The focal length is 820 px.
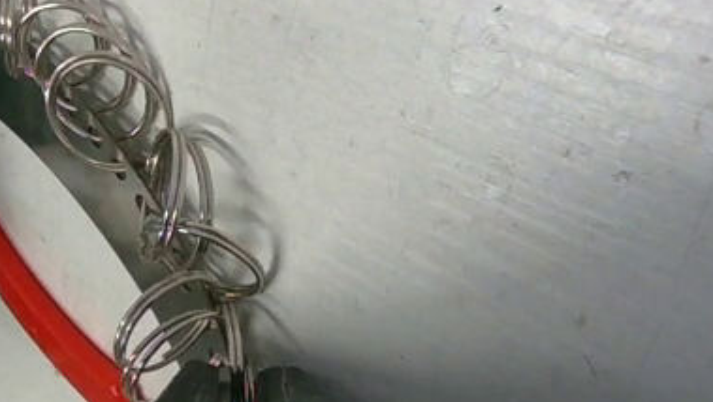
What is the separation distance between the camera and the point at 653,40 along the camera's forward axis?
86 mm

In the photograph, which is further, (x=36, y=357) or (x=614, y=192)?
(x=36, y=357)

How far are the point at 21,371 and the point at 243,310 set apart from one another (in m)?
0.132

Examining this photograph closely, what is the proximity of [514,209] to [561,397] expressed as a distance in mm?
26

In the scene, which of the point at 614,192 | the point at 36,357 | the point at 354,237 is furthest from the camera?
the point at 36,357

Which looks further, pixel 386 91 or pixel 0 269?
pixel 0 269

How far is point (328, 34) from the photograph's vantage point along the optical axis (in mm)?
113

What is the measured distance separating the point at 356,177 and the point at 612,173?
3.8 centimetres

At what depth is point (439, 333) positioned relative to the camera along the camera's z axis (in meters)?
0.119

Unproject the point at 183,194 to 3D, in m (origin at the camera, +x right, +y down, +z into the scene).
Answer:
(-0.032, -0.001, 0.147)

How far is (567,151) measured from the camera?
0.096m

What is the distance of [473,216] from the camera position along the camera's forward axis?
0.353 ft

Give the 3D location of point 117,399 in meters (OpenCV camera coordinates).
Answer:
(-0.057, 0.047, 0.186)

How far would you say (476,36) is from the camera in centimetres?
9.8

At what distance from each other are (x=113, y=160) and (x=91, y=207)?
0.071 feet

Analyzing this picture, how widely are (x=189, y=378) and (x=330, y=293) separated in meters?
0.026

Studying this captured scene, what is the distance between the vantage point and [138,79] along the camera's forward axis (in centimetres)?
14.2

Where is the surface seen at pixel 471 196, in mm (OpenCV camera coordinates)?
(14, 0, 107)

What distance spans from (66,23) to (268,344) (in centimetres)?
7.2

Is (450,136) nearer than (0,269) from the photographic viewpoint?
Yes

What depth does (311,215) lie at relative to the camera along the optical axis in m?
0.128

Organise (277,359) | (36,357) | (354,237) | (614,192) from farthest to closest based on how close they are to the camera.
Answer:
(36,357)
(277,359)
(354,237)
(614,192)

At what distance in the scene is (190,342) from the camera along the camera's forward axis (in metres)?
0.155
